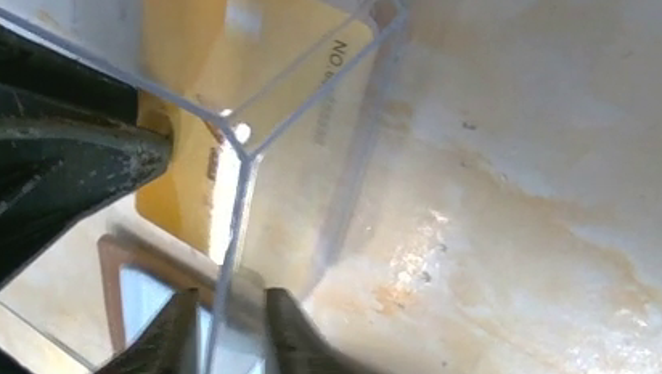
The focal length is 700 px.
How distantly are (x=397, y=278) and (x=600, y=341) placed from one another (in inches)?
1.98

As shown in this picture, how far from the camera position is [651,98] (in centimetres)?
13.2

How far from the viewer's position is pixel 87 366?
1.063 feet

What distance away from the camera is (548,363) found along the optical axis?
17.9 cm

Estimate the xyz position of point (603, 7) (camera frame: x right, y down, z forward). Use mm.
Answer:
(47, -31, 127)

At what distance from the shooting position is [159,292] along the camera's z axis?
236 millimetres

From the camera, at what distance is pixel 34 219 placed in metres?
0.152

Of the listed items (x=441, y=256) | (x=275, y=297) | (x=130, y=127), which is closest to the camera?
(x=275, y=297)

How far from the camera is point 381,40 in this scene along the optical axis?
14.8 cm

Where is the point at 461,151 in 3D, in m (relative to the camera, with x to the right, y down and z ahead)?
(0.028, -0.008, 0.157)

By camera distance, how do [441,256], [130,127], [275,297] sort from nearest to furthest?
1. [275,297]
2. [130,127]
3. [441,256]

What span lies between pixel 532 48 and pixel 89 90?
0.096 m

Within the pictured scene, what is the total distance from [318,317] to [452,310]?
0.150 feet

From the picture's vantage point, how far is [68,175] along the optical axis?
151 millimetres

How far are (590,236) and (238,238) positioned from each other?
0.267ft

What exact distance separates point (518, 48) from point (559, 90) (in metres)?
0.011

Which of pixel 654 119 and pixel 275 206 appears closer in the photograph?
pixel 654 119

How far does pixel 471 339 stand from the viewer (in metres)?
0.187

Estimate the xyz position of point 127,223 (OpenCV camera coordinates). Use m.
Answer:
(-0.072, 0.013, 0.237)

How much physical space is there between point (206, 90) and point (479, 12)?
6.3 centimetres

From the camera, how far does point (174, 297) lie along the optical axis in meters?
0.131

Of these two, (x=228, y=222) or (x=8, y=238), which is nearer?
(x=8, y=238)
